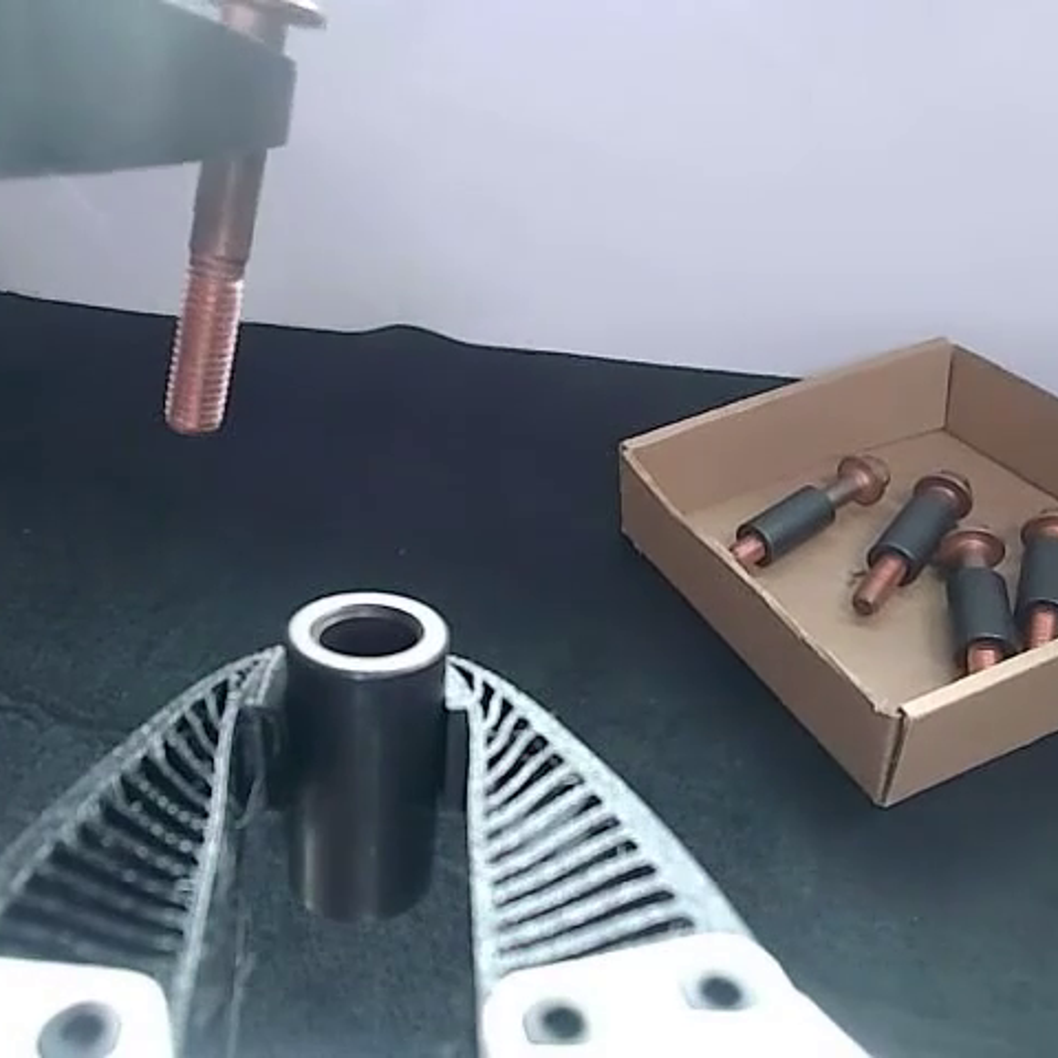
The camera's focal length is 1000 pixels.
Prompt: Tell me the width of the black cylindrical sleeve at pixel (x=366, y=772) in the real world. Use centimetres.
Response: 2.1 cm

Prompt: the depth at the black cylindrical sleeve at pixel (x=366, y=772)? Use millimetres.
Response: 120 mm

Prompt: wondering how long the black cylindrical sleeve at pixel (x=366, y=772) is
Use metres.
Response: 0.043 m

